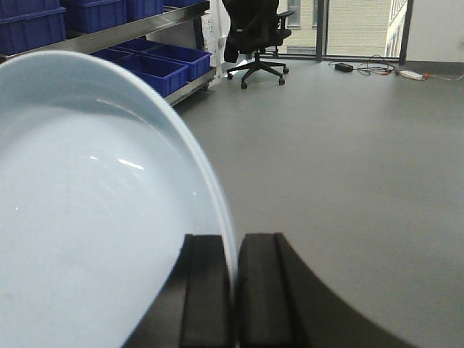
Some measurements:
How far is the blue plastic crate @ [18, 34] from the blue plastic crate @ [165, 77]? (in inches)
roughly 43 inches
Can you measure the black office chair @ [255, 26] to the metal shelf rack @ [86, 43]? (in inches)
roughly 67 inches
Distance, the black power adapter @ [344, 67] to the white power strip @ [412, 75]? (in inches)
roughly 24 inches
